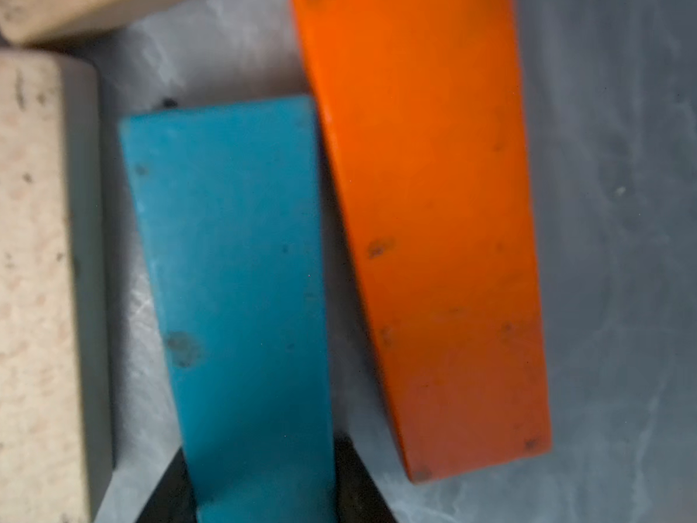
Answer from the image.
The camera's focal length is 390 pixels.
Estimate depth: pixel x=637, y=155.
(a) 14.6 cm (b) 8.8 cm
(b) 8.8 cm

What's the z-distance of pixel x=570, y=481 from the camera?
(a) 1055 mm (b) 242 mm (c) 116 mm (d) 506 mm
(c) 116 mm

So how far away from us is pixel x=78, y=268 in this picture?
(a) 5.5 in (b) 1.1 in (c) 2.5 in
(c) 2.5 in

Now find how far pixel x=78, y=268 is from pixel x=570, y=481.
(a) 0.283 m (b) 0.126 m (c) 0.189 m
(b) 0.126 m

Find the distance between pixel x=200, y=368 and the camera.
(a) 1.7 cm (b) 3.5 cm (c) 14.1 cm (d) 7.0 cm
(d) 7.0 cm

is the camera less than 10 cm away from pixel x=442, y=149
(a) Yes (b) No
(a) Yes

